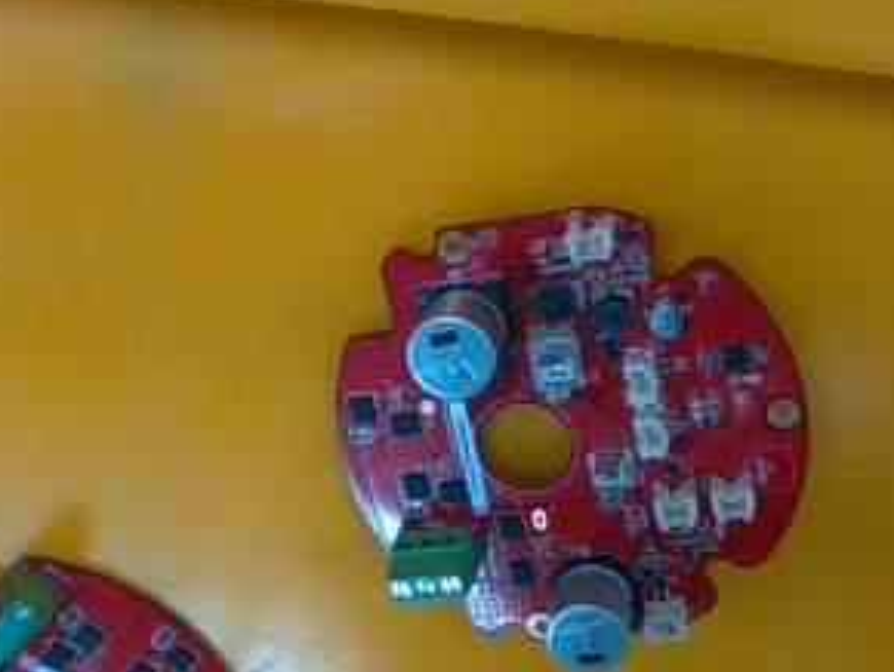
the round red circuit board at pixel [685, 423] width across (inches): 3.6
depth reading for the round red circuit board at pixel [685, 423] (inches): 9.1
